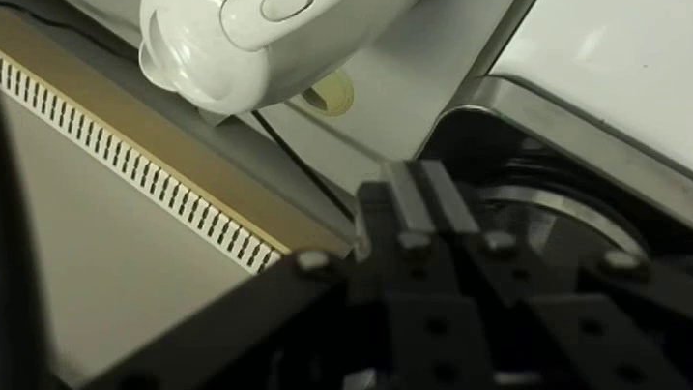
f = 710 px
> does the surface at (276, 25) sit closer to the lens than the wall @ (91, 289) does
yep
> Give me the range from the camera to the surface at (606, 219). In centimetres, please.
40.4 centimetres
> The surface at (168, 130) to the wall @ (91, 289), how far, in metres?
0.179 metres
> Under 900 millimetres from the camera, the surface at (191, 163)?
yep
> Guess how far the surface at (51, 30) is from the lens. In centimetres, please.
78.2 centimetres
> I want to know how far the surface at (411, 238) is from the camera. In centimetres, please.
13.4 centimetres
